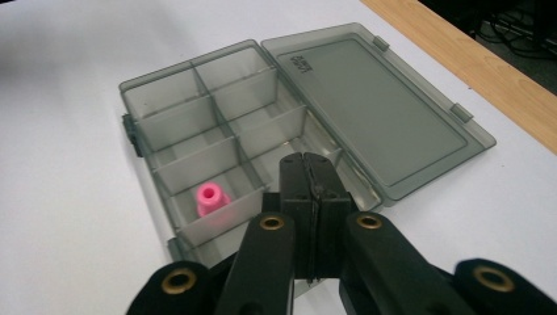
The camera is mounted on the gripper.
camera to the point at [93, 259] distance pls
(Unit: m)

About 0.207 m.

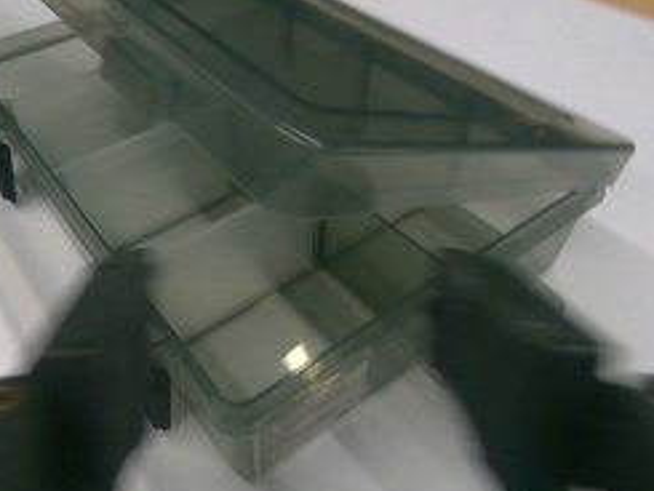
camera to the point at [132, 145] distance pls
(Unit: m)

About 0.173 m.

